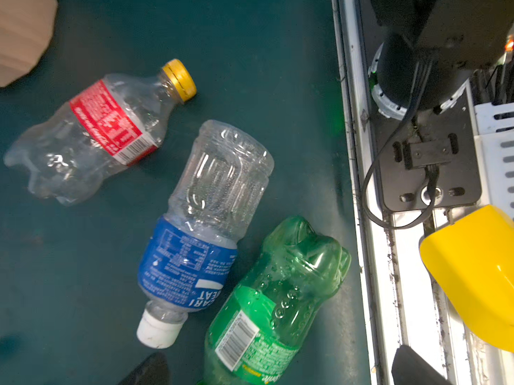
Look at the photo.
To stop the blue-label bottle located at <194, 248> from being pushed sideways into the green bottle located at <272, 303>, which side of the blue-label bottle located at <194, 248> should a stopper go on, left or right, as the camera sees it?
Right

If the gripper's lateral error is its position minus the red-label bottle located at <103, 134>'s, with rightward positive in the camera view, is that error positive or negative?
Positive

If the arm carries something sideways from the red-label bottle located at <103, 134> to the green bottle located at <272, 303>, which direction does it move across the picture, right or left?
Right

